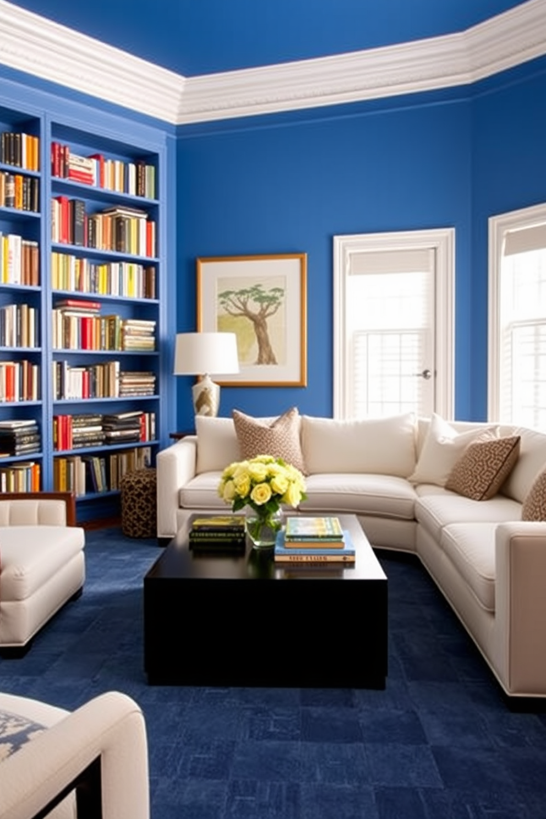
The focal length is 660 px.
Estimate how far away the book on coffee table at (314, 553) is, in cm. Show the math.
Endpoints: (273, 548), (354, 549)
Physical span ≈ 33.0 cm
Apparent span = sqrt((354 - 273)^2 + (549 - 548)^2) = 81 px
Distance from the camera = focal length * physical span / apparent span = 660 * 33.0 / 81 = 268.9 cm
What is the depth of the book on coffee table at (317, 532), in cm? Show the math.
Endpoints: (284, 532), (343, 532)
Physical span ≈ 24.4 cm
Apparent span = 343 - 284 = 59 px
Distance from the camera = focal length * physical span / apparent span = 660 * 24.4 / 59 = 272.9 cm
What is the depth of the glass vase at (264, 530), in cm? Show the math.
Endpoints: (254, 511), (254, 548)
Physical span ≈ 16.4 cm
Apparent span = 548 - 511 = 37 px
Distance from the camera = focal length * physical span / apparent span = 660 * 16.4 / 37 = 292.5 cm
